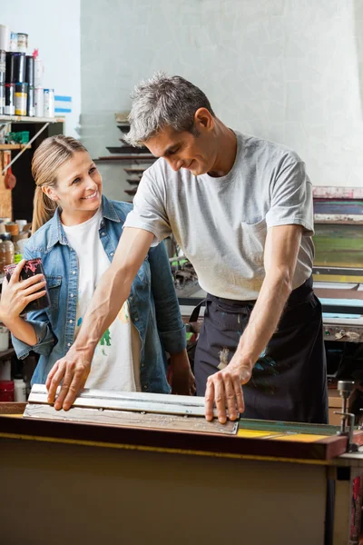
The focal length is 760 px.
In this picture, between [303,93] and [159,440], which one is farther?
[303,93]

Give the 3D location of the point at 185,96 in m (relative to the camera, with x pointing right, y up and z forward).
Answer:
(0.01, 0.43, 1.88)

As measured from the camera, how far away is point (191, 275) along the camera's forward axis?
4422 millimetres

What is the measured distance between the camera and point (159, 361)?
238 centimetres

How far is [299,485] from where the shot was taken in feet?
4.62

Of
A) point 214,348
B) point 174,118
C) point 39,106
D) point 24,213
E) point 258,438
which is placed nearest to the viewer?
point 258,438

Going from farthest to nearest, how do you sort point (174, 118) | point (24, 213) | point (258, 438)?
1. point (24, 213)
2. point (174, 118)
3. point (258, 438)

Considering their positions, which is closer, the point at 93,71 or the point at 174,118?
the point at 174,118

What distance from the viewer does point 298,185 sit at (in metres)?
1.96

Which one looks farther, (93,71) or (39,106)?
(93,71)

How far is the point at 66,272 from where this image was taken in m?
2.33

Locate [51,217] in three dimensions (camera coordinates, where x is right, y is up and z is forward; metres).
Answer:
(-0.45, 0.19, 2.61)

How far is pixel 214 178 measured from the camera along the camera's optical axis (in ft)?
6.82

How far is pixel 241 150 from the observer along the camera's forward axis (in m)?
2.06

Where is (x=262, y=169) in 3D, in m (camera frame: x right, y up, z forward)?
(0.22, 0.27, 2.02)

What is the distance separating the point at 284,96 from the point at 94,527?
161 inches

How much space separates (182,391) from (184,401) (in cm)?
97

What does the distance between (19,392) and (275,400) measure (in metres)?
2.20

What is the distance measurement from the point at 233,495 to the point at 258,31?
4.23m

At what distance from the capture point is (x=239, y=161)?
6.73ft

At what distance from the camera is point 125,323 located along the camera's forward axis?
7.50 feet

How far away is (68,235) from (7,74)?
180cm

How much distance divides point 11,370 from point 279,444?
322 centimetres
